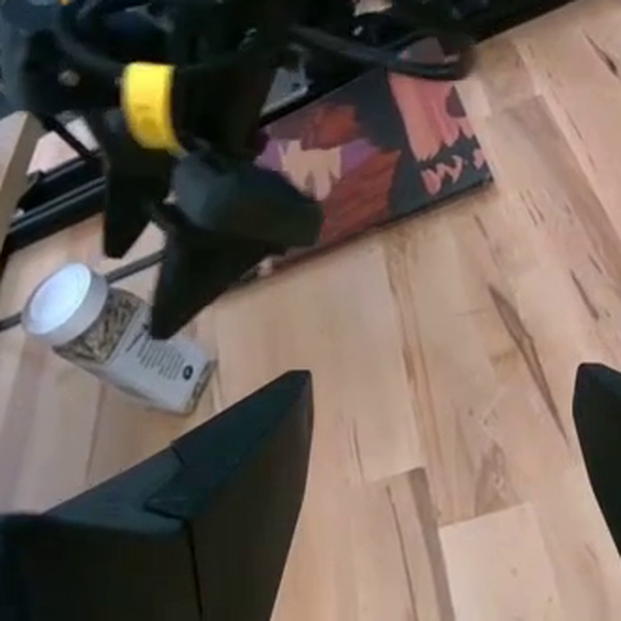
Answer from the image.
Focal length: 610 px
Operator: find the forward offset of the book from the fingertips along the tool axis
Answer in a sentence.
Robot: The approach depth from the fingertips to the book is about 353 millimetres.
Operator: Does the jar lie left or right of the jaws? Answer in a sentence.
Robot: Horizontally, the jar is offset from the gripper to the left.
